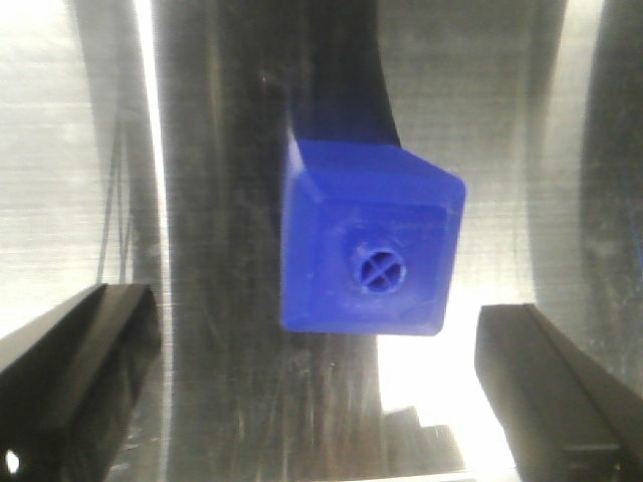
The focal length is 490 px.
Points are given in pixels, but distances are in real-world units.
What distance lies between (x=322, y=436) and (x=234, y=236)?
108 mm

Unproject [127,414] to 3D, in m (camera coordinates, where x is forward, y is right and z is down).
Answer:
(0.098, -0.036, 0.038)

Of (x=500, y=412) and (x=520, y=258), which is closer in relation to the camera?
(x=500, y=412)

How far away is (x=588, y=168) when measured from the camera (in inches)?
7.62

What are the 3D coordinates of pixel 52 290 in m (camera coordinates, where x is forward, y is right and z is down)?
(0.191, -0.097, 0.027)

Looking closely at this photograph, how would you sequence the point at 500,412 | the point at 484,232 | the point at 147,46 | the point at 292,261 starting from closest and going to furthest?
the point at 500,412
the point at 292,261
the point at 147,46
the point at 484,232

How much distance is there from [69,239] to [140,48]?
0.077 m

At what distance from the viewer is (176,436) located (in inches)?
8.86

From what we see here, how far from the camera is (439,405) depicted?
22.9 centimetres

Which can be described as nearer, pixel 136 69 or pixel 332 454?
pixel 136 69

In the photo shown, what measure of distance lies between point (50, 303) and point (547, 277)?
0.197 meters

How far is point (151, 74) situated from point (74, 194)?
0.177 feet

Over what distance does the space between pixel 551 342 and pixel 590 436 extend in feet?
0.082

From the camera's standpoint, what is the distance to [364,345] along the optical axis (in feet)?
0.705

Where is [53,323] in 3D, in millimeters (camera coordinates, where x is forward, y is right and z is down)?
(91, -46, 19)

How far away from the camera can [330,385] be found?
228 millimetres

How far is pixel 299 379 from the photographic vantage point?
226mm

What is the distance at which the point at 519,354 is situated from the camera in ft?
0.306

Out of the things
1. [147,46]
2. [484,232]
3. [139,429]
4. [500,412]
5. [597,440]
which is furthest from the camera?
[139,429]

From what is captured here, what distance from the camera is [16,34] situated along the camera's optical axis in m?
0.164

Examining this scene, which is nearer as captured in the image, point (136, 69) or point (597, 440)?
point (597, 440)

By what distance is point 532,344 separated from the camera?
9.5cm

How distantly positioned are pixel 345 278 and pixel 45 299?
0.130m
